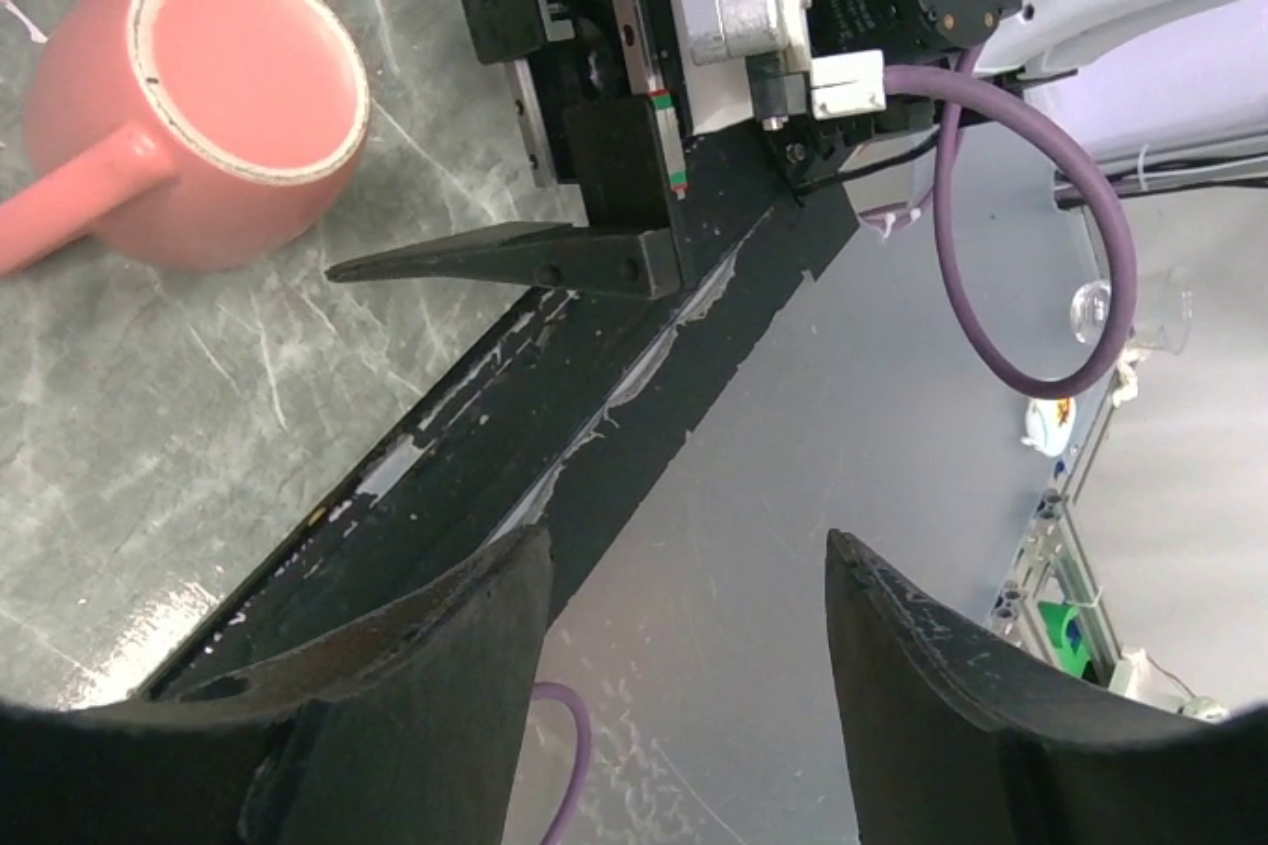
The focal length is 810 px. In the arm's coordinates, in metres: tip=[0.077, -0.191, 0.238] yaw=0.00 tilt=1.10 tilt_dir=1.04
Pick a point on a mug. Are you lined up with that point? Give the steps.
Mug: pixel (192, 131)
Going straight down, the gripper lands at: (285, 486)
Error right in the image ≈ -0.052 m
Error up in the image ≈ 0.098 m
Image right, in the arm's axes = (cos(yaw), sin(yaw)) = (cos(0.00), sin(0.00)) = (1.000, 0.000)
Image up, in the arm's axes = (-sin(yaw), cos(yaw)) = (0.000, 1.000)
Move = error right · image right + error up · image up = -0.052 · (1.000, 0.000) + 0.098 · (0.000, 1.000) = (-0.052, 0.098) m
New position = tip + move = (0.077, -0.191) + (-0.052, 0.098) = (0.025, -0.093) m
Distance to move = √((-0.052)² + 0.098²) = 0.111 m
Lined up (within 0.02 m)? 0.111 ≥ 0.02, so no
